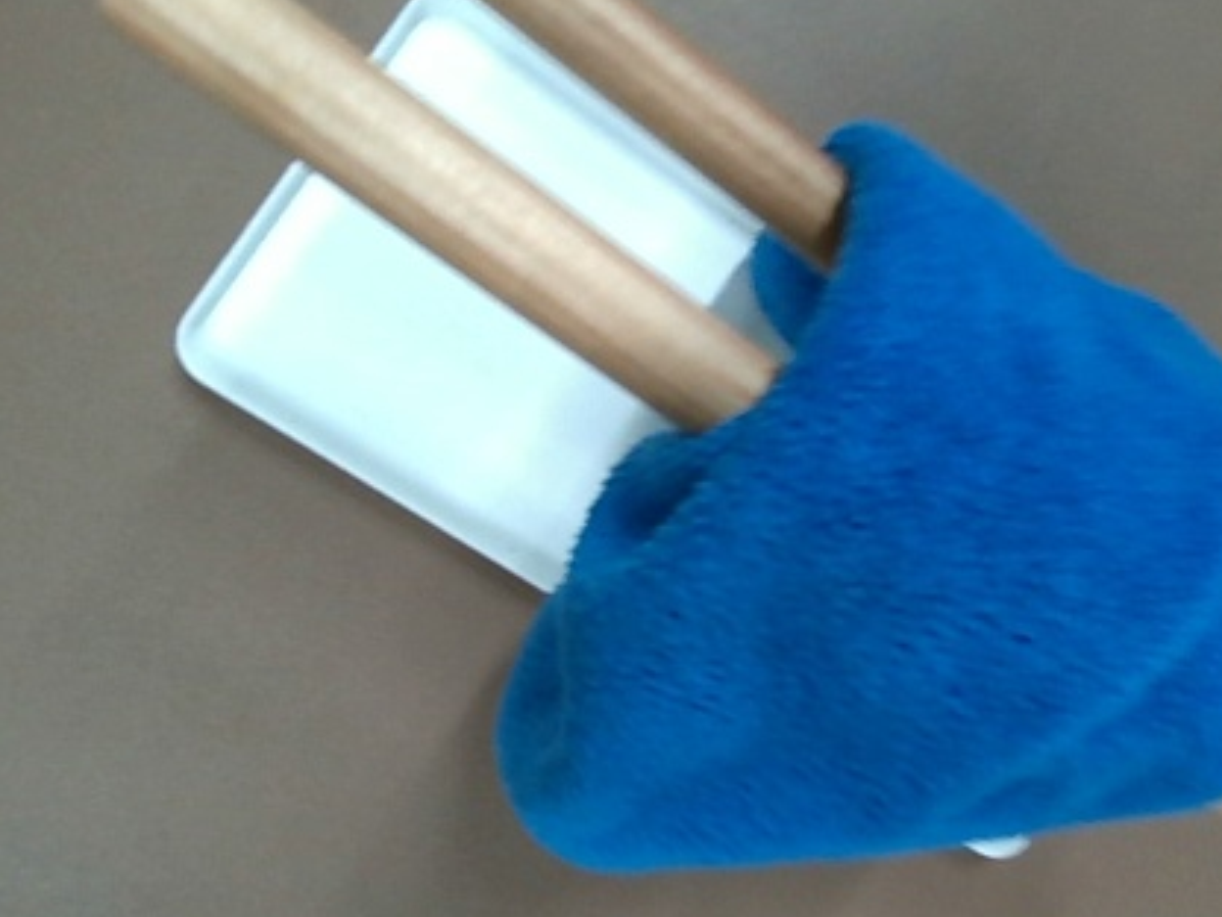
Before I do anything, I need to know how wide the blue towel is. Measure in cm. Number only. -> 9.8
